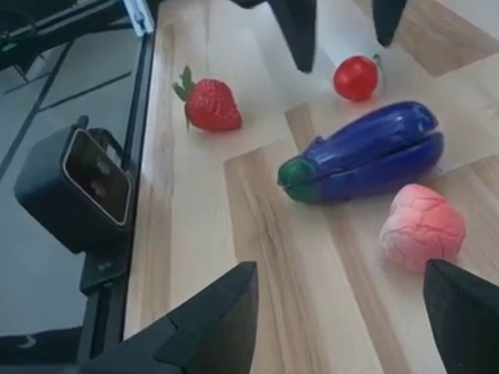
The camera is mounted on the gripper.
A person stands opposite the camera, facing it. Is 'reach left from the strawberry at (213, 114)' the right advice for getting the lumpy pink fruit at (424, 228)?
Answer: Yes
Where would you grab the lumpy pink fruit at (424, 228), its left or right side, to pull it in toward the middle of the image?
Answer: Left
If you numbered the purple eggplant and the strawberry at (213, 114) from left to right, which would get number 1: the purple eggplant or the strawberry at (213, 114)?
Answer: The strawberry
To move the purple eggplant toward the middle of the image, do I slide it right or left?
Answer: Left
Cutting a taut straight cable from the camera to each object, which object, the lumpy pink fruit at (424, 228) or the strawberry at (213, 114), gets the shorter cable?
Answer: The lumpy pink fruit
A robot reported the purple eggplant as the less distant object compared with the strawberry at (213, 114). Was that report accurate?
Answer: Yes
